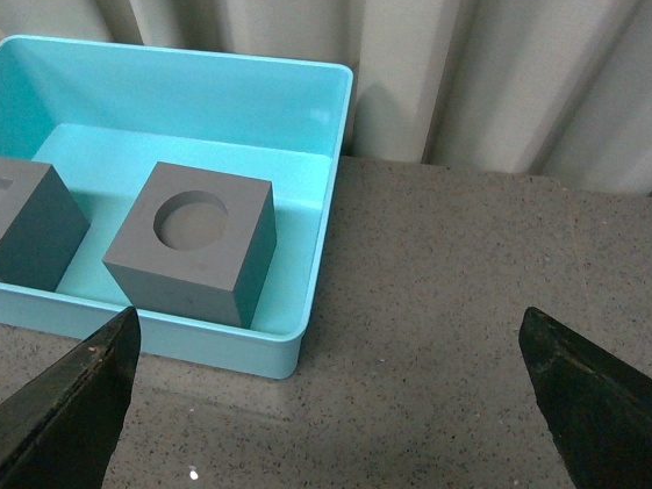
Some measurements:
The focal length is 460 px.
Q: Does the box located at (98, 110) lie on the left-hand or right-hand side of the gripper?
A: left
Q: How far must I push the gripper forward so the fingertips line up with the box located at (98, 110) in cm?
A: about 38.4 cm
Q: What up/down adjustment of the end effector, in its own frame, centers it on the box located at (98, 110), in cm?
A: 7.3 cm down
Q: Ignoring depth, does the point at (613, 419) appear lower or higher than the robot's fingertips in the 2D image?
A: lower
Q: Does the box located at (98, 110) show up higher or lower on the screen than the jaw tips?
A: higher
